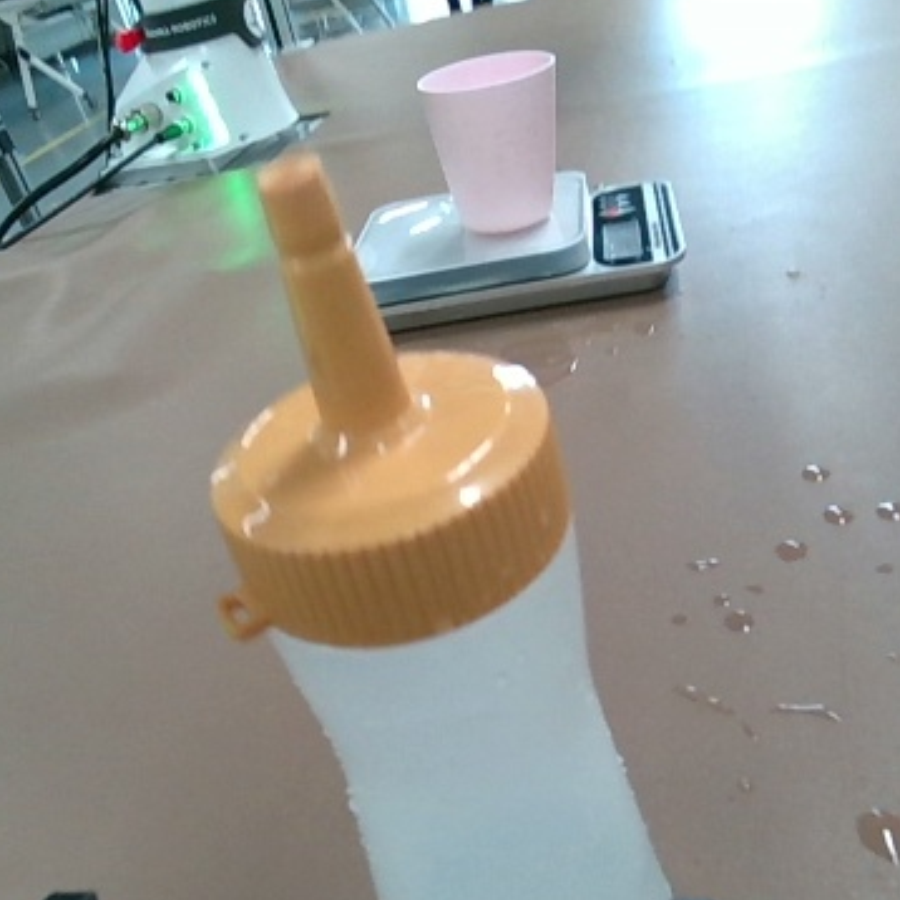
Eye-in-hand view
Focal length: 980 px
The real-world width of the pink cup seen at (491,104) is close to 2.6 inches.
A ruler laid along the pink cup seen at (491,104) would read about 4.0 inches.
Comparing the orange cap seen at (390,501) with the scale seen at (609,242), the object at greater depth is the scale.
